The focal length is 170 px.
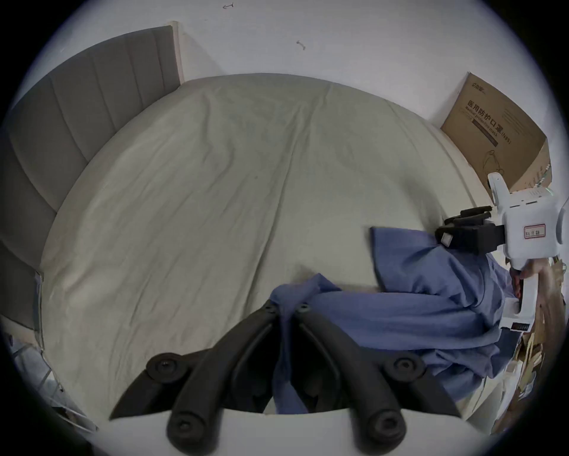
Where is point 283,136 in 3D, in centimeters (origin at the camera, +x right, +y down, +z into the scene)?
(-0.3, -15.0, 24.8)

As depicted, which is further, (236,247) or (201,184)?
(201,184)

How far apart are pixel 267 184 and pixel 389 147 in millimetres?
281

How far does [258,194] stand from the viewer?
0.184m

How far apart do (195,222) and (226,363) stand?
14.5 centimetres

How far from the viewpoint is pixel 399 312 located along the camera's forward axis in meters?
0.128

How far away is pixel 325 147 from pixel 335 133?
0.210 feet

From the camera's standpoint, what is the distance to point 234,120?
27.2cm

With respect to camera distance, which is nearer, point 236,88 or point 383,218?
point 383,218

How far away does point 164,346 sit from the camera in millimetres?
97

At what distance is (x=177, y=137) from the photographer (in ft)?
0.787

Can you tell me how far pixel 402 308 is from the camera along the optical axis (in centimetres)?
12.9

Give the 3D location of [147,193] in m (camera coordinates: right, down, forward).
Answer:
(-0.184, -0.047, 0.174)

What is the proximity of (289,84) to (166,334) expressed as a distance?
0.701m

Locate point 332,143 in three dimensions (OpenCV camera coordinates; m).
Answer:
(0.081, -0.143, 0.253)

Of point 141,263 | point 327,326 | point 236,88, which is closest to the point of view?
point 327,326

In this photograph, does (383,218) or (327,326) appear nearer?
(327,326)

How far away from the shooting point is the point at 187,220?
160 mm

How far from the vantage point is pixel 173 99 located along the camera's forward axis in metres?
0.380

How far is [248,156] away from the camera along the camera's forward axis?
0.705 feet

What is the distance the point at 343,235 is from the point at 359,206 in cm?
5.0

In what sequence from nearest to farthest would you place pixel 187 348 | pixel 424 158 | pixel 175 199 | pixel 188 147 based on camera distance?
pixel 187 348
pixel 175 199
pixel 188 147
pixel 424 158

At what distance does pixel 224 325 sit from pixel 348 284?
4.48 inches
